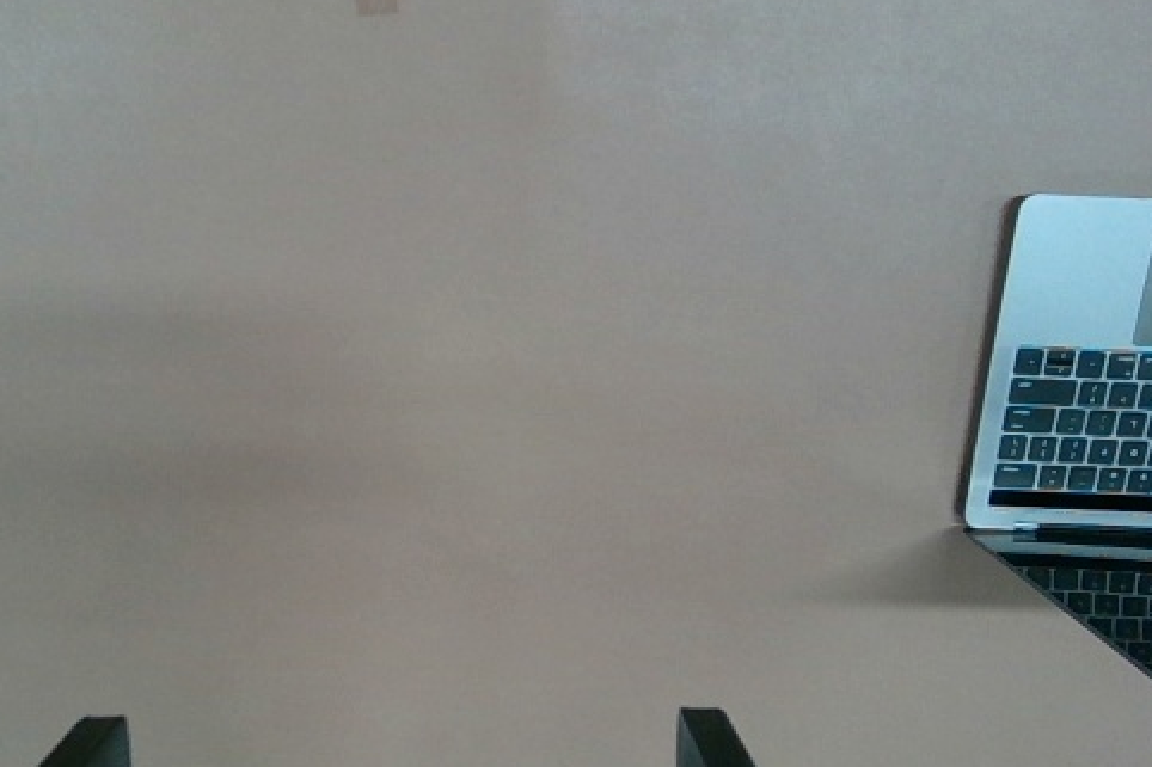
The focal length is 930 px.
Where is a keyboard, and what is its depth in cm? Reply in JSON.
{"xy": [1105, 428], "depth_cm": 57.1}
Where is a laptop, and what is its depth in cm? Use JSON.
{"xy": [1093, 488], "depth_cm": 58.1}
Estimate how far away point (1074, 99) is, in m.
0.532
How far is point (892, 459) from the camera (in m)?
0.585
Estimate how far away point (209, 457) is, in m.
0.595
